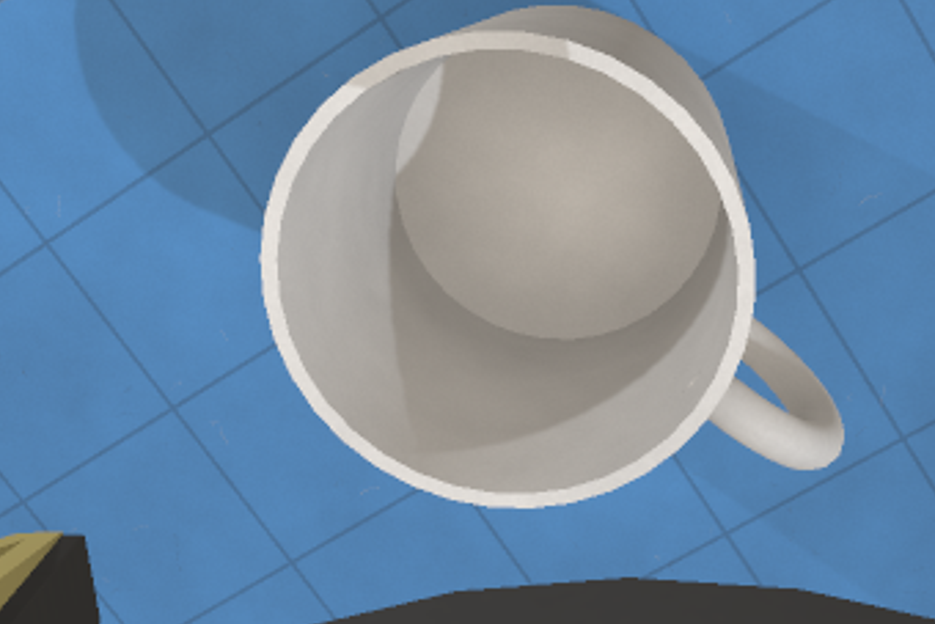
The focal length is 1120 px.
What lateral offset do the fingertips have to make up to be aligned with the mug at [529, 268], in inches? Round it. left by 1 in
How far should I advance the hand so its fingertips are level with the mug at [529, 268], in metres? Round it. 0.18 m
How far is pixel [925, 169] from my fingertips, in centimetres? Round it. 19 cm
